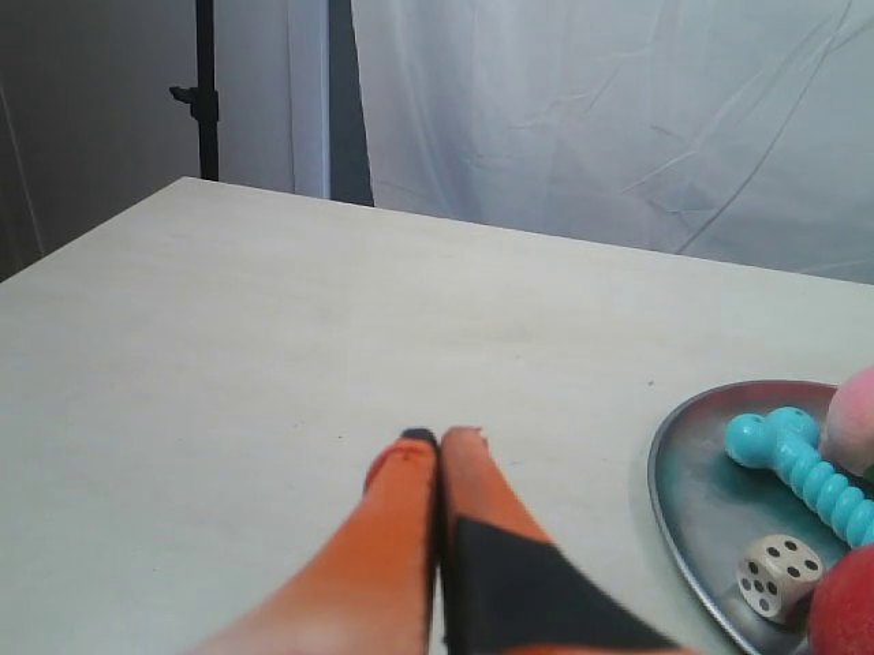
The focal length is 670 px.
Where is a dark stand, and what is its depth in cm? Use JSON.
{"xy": [206, 96], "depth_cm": 84.2}
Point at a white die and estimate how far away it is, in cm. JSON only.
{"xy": [779, 575], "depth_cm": 31.0}
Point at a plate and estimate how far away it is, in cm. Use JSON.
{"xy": [690, 478], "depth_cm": 39.3}
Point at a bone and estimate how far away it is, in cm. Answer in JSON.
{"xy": [806, 466], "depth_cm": 37.3}
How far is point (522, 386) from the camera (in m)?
0.465
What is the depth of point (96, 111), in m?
1.200
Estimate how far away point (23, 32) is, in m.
1.171
